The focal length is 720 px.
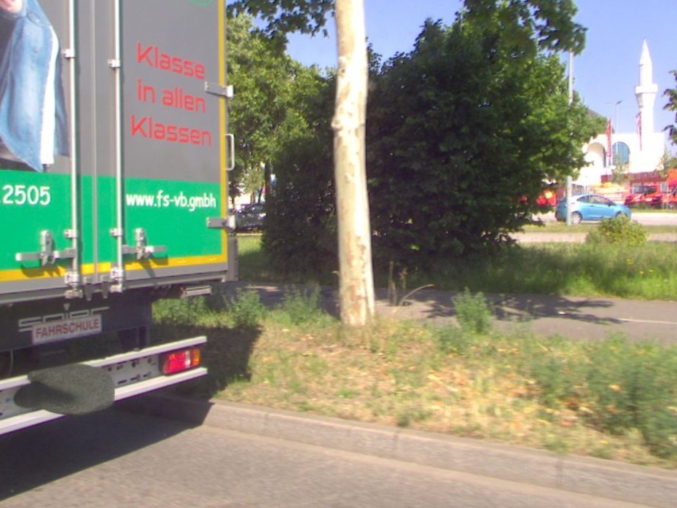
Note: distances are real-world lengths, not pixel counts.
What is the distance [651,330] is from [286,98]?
57.2ft

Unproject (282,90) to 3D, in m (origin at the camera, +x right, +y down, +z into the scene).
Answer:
(-1.94, -5.34, 24.05)

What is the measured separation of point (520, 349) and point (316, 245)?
309 inches

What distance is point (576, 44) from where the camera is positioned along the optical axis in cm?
956

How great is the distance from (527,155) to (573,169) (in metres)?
1.43

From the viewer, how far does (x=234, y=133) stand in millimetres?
4502

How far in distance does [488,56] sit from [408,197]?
339 centimetres

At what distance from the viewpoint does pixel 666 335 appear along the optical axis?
858 cm

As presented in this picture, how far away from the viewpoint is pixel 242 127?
16.1ft

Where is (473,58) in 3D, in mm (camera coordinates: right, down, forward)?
(2444, -3437, 13123)

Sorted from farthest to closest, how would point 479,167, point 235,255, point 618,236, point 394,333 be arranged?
point 618,236, point 479,167, point 394,333, point 235,255

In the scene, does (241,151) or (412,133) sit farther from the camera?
(412,133)

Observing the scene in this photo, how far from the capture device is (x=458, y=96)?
498 inches

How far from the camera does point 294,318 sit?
29.5 feet

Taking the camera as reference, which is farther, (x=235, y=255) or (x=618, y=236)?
(x=618, y=236)

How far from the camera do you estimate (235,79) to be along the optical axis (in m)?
4.55

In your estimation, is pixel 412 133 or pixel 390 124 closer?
pixel 412 133

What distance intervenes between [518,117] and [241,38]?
11.0m

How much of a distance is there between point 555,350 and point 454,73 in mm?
6849

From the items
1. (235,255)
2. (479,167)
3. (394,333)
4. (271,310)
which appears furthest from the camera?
(479,167)

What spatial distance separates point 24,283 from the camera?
131 inches

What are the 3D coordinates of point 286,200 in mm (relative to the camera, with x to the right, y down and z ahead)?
(-1134, -1103, 15082)

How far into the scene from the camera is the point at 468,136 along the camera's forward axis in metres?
13.2
